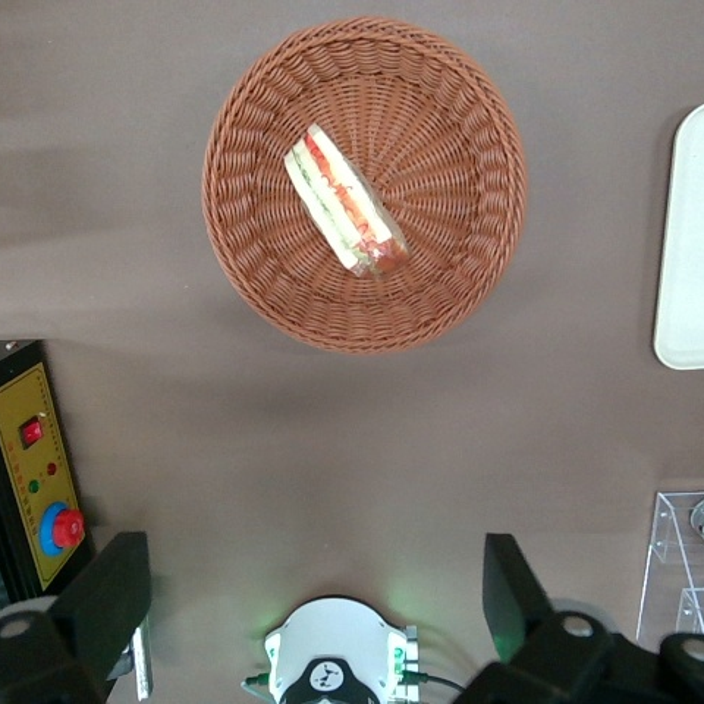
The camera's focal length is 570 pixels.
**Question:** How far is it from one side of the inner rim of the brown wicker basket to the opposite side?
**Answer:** 27.3 cm

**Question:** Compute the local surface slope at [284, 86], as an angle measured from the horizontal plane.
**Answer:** 61 degrees

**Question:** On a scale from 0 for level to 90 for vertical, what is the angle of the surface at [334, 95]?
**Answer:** 1 degree

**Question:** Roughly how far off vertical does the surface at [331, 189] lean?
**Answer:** 47 degrees

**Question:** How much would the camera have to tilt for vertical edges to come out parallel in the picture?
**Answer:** 70 degrees

